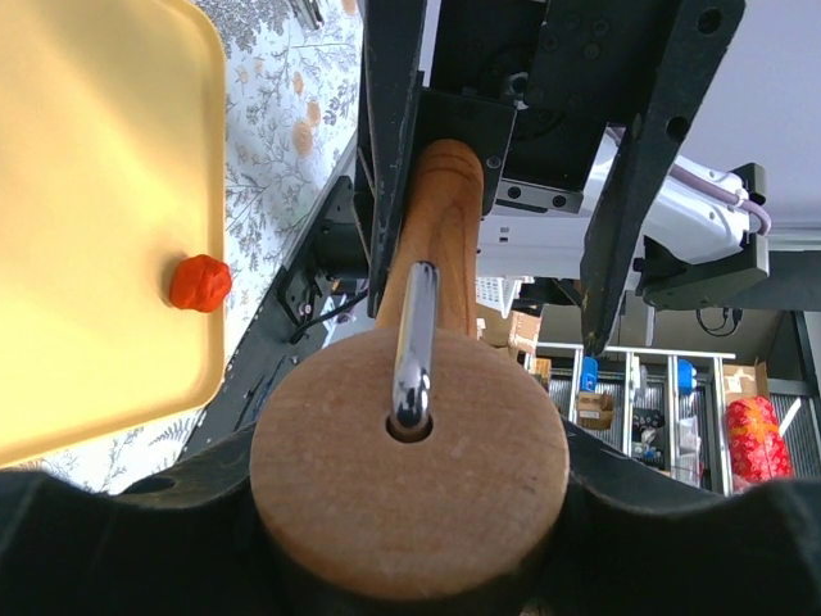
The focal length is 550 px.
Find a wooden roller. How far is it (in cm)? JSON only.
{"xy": [408, 522], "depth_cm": 6.9}
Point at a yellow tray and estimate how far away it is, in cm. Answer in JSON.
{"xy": [57, 95], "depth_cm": 32.4}
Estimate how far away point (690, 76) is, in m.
0.177
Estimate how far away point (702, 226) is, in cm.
41.0
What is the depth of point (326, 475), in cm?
7.1
